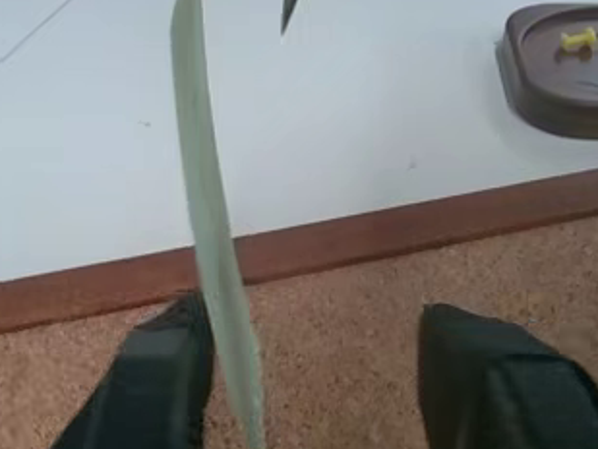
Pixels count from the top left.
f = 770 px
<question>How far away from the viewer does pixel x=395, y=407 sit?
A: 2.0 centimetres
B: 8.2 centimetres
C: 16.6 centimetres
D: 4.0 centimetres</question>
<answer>C</answer>
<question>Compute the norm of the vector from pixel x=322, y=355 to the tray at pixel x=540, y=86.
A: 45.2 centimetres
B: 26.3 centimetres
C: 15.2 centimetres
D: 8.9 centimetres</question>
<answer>C</answer>
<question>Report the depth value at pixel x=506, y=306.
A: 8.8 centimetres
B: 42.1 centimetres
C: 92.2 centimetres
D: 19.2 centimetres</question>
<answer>D</answer>
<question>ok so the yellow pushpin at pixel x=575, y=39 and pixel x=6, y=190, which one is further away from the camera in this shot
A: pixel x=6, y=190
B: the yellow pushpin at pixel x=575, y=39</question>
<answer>B</answer>
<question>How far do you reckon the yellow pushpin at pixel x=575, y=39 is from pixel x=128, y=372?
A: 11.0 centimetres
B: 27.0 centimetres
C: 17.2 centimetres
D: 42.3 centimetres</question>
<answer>B</answer>
